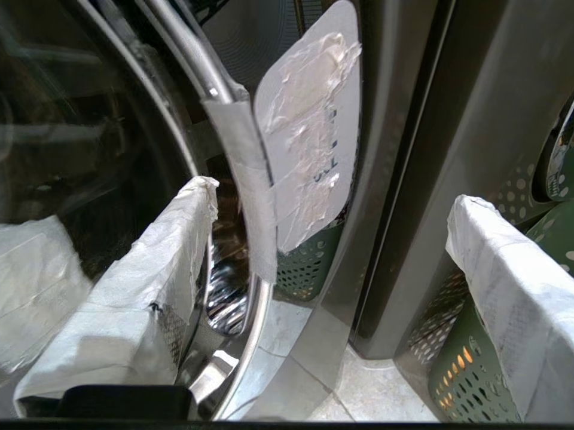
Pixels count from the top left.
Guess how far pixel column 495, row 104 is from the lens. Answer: approximately 22.1 centimetres
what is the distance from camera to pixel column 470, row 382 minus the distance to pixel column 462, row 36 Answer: approximately 21.8 centimetres
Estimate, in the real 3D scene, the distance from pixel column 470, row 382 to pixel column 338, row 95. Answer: approximately 39.0 centimetres
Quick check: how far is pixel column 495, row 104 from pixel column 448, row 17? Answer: approximately 6.6 centimetres
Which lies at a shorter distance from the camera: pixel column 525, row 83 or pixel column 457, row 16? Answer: pixel column 457, row 16
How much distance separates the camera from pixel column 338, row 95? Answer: approximately 13.9 centimetres
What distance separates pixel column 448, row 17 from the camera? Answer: approximately 18.2 centimetres
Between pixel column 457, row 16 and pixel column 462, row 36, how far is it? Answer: approximately 1.0 centimetres
